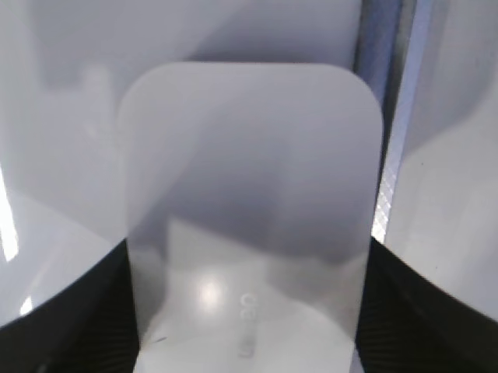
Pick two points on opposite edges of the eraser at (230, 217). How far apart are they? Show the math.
Real size ≈ 6.1 cm
Edge pixels: (128, 217), (372, 217)
Size in the image = 372 - 128 = 244 px
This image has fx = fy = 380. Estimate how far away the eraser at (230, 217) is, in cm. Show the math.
Depth = focal length * real size / size in the image = 380 * 6.1 / 244 = 9.5 cm
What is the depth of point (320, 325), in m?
0.105
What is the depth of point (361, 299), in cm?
10.3
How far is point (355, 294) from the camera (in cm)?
10.2
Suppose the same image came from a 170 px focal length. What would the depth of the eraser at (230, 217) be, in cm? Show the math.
Depth = focal length * real size / size in the image = 170 * 6.1 / 244 = 4.2 cm
